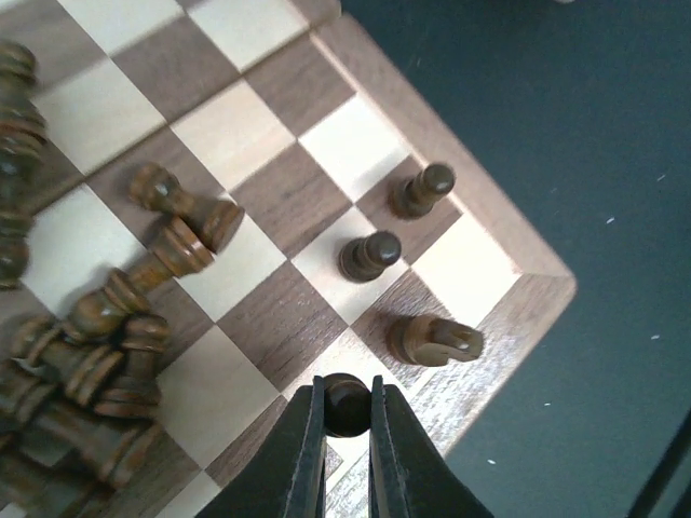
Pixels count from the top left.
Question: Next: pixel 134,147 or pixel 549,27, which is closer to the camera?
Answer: Pixel 134,147.

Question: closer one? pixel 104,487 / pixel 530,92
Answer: Pixel 104,487.

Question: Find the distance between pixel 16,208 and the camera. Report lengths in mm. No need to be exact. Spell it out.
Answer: One hundred twelve millimetres.

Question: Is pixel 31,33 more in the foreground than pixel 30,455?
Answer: No.

